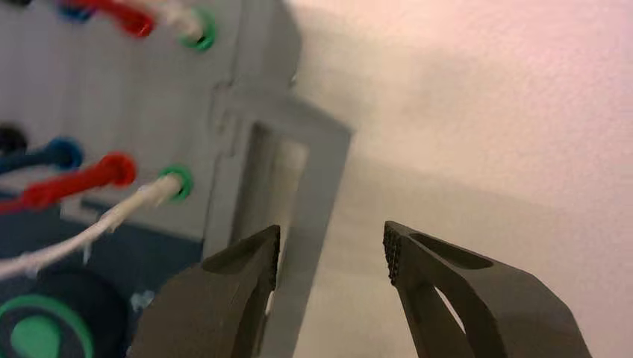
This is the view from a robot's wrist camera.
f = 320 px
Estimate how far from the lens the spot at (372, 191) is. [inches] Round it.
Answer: Roughly 8 inches
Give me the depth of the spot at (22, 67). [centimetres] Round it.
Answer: Roughly 12 centimetres
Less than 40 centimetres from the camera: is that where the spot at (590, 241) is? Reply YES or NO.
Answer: YES
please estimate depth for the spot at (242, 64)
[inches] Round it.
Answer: Roughly 4 inches
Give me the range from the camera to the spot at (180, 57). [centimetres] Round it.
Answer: Roughly 11 centimetres
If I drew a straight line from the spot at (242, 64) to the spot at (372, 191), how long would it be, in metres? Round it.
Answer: Roughly 0.12 metres
